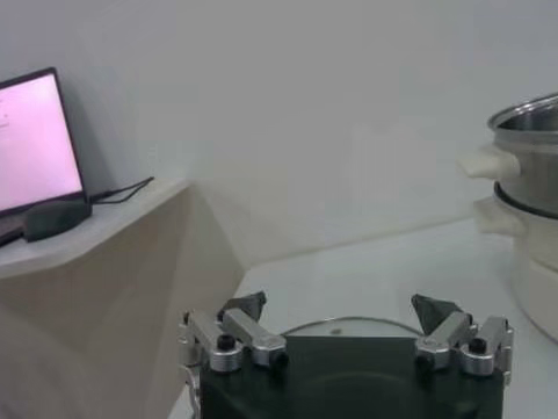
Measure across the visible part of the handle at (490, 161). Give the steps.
Actual span ≈ 5.8 cm
Opposite edges: (457, 161), (517, 161)
Span in pixels = 517 - 457 = 60 px
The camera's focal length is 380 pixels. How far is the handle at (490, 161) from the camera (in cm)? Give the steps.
Distance from the camera = focal length · actual span / span in pixels = 380 · 5.8 / 60 = 36.7 cm
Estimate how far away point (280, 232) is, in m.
0.76
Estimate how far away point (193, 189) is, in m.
0.74
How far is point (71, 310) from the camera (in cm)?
83.8
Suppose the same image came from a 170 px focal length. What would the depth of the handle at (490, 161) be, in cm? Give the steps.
Distance from the camera = focal length · actual span / span in pixels = 170 · 5.8 / 60 = 16.4 cm
